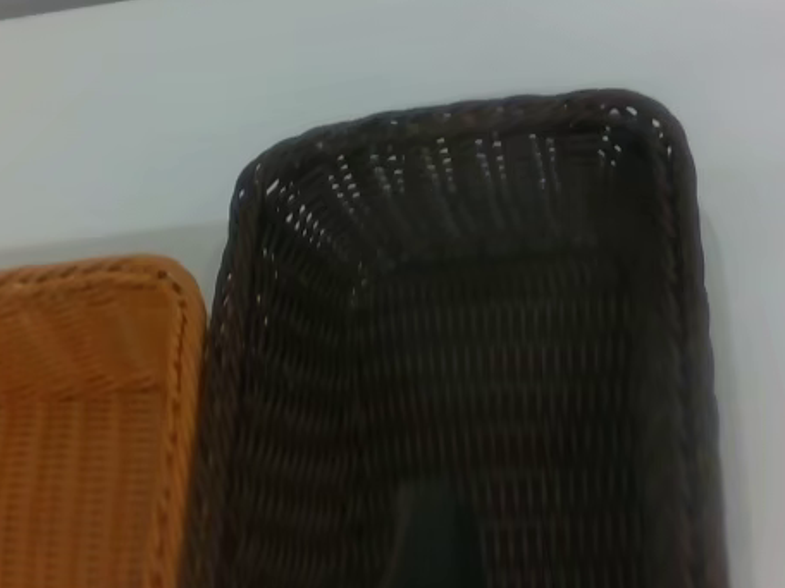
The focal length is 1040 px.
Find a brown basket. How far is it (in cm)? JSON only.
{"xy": [462, 294], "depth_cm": 52.2}
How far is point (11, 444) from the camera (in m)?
0.561
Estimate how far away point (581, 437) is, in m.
0.473
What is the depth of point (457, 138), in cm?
46.8
